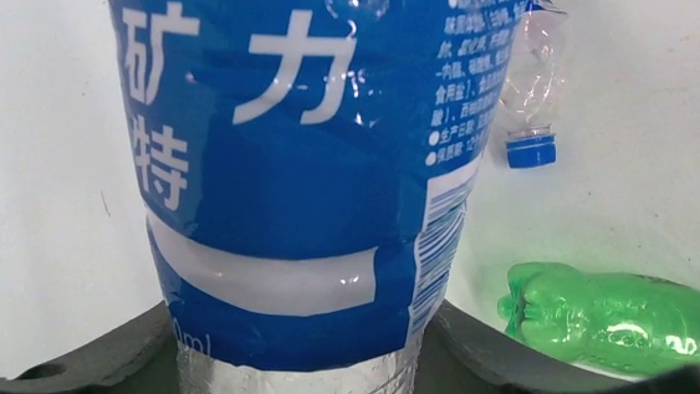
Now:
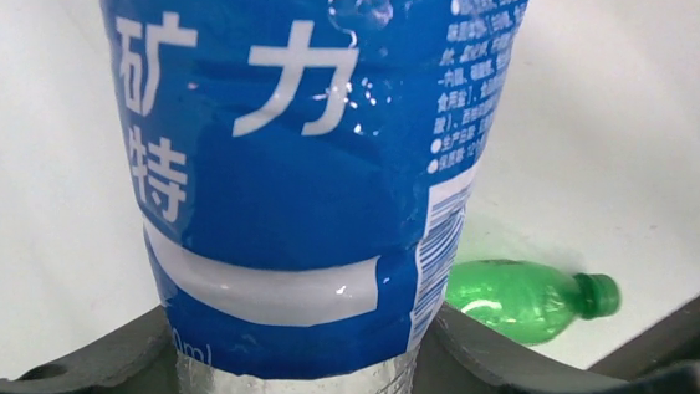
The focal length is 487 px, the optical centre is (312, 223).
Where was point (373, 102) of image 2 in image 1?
moved
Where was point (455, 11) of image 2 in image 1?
moved
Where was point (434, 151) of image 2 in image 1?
moved
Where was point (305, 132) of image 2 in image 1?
moved
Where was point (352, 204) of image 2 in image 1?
moved
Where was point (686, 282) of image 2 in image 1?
out of view
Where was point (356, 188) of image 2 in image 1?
moved
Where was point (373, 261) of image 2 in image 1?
moved
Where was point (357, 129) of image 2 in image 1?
moved
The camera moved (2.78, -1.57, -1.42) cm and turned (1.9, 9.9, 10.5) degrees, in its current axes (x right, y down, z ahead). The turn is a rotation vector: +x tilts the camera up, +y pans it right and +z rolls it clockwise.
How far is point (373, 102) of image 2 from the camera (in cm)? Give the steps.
In image 1: it moved, so can't triangulate
Estimated depth ≈ 6.4 cm
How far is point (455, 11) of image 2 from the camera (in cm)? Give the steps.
In image 1: it moved, so can't triangulate
Estimated depth ≈ 6.5 cm
